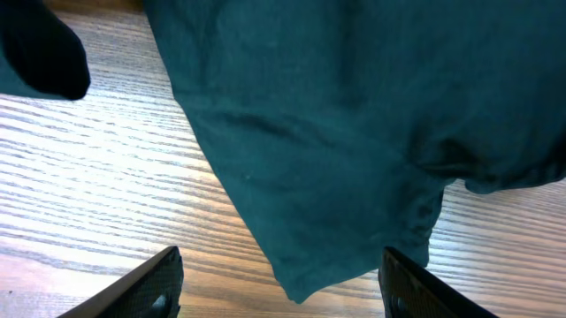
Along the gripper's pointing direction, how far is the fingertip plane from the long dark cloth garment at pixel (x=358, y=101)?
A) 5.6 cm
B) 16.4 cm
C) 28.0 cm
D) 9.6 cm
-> D
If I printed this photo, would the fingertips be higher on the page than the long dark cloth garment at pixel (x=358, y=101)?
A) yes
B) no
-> B
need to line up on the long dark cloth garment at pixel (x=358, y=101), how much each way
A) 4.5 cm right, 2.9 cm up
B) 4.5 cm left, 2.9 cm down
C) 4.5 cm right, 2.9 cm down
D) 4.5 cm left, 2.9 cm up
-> A
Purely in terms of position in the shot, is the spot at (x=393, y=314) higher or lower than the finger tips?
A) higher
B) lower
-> B
